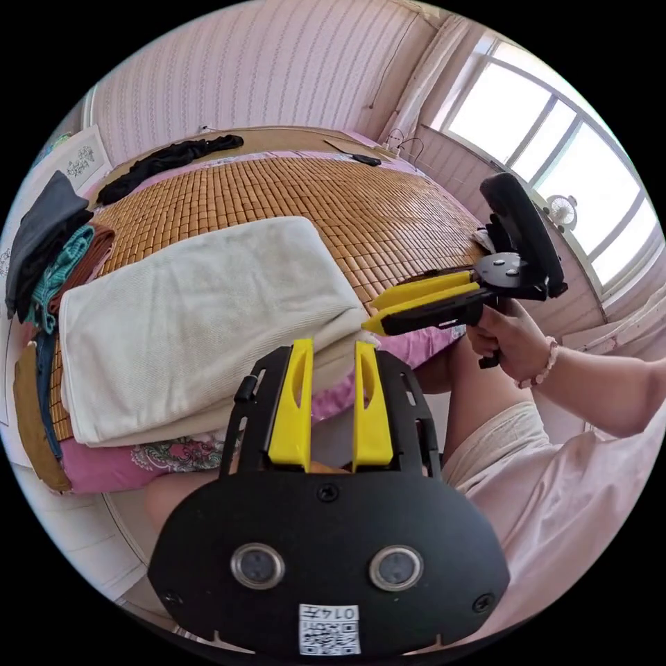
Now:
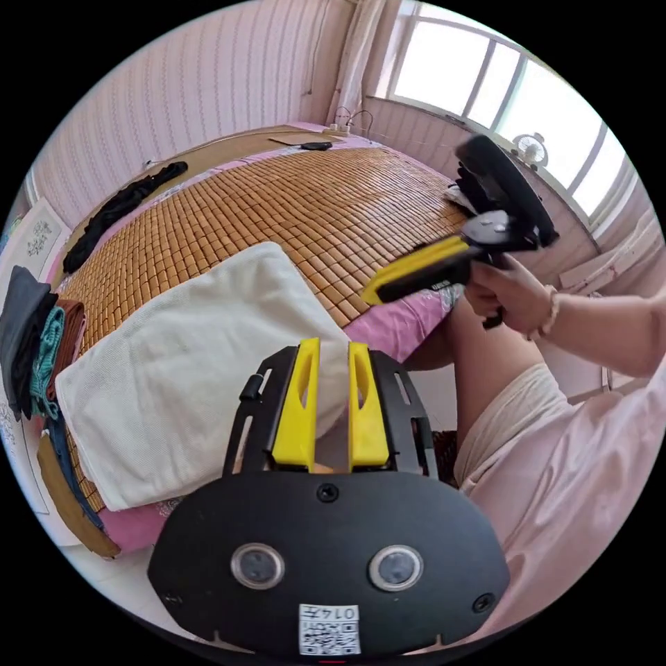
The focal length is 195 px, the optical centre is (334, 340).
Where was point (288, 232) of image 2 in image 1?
[331, 230]
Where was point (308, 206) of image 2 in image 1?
[351, 212]
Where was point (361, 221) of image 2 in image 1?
[396, 239]
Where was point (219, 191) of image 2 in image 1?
[272, 174]
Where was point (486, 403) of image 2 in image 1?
[477, 423]
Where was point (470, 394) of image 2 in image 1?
[463, 414]
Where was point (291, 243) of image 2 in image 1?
[332, 240]
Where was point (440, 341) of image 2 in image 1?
[441, 365]
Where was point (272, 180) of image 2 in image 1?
[323, 180]
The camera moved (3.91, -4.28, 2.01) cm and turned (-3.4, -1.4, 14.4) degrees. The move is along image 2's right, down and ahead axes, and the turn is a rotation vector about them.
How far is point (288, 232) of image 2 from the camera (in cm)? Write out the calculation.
Same point in image 1: (331, 230)
Lens distortion: too large to triangulate
Estimated depth ≈ 42.6 cm
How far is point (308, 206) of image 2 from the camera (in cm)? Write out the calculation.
Same point in image 1: (351, 212)
Lens distortion: too large to triangulate
Estimated depth ≈ 48.6 cm
